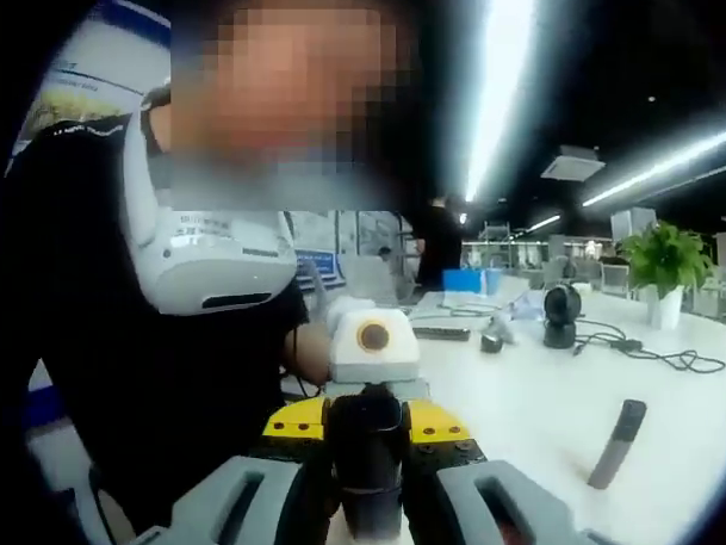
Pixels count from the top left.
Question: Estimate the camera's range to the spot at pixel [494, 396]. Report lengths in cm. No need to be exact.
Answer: 29 cm

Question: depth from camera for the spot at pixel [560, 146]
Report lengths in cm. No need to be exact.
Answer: 223 cm

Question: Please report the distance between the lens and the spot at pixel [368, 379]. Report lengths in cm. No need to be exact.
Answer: 20 cm

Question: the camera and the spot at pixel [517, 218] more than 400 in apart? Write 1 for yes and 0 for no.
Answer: 0

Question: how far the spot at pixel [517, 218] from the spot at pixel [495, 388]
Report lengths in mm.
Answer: 5184 mm

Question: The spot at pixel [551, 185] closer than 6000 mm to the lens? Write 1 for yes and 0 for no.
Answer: 1

